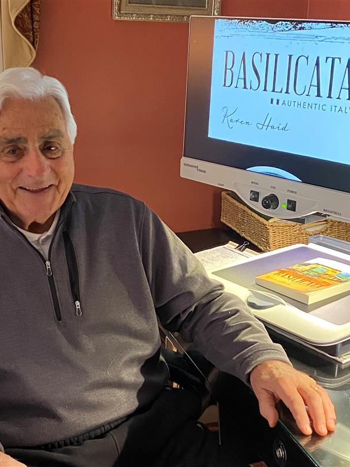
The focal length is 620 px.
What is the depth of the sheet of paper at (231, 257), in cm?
183.0
